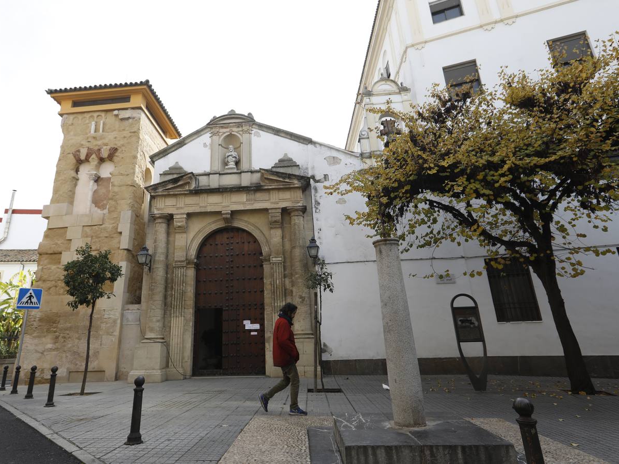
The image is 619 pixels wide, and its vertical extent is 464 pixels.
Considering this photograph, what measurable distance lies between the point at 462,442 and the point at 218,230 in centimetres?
981

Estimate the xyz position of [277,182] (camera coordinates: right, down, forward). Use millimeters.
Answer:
(-1092, -1678, 11552)

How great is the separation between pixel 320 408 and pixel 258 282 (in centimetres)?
576

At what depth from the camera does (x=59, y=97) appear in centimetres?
1305

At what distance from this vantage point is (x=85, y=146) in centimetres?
1242

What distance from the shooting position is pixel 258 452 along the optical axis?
11.7 ft

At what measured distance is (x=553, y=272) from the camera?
761 centimetres

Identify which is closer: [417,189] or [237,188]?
[417,189]

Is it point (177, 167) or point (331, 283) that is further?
point (177, 167)

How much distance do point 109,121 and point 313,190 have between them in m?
8.28

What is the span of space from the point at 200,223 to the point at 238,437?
27.8 ft

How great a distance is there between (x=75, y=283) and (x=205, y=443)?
6.27 metres

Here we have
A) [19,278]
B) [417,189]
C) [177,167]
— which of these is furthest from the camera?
[19,278]

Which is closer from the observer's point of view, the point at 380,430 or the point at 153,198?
the point at 380,430

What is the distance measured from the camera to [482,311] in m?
10.3

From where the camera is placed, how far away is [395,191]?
26.9 feet

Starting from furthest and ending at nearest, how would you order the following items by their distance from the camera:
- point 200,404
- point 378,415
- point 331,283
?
point 331,283, point 200,404, point 378,415

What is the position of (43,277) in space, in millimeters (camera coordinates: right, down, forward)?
(-8800, 1506, 10932)

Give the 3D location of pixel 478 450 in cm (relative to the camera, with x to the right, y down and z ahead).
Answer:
(148, 191, 310)

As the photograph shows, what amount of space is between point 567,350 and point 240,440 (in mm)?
6898

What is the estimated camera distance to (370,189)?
24.4 ft

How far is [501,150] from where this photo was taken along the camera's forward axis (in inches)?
262

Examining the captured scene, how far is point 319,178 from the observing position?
12.0m
